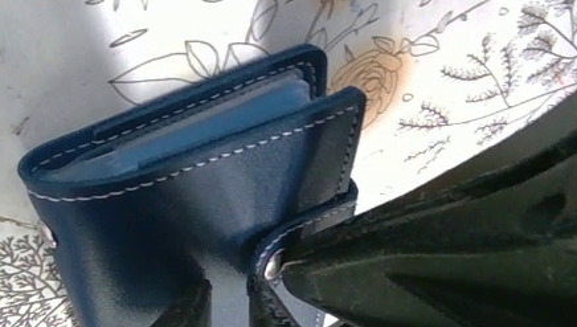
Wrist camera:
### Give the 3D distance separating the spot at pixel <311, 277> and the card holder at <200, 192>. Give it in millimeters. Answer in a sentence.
As the crow flies, the spot at pixel <311, 277> to the card holder at <200, 192> is 40 millimetres.

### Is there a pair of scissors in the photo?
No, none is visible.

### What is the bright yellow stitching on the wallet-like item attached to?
The stitching is whitish, not yellow; it's on the dark blue material.

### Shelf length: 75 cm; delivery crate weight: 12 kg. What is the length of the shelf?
The shelf is 75 cm long.

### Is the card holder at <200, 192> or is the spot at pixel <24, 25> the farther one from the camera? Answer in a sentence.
Ranking the card holder at <200, 192> and the spot at pixel <24, 25> by depth, the farther comes out as the card holder at <200, 192>.

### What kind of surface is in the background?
A pale surface with floral and leaf line drawings.

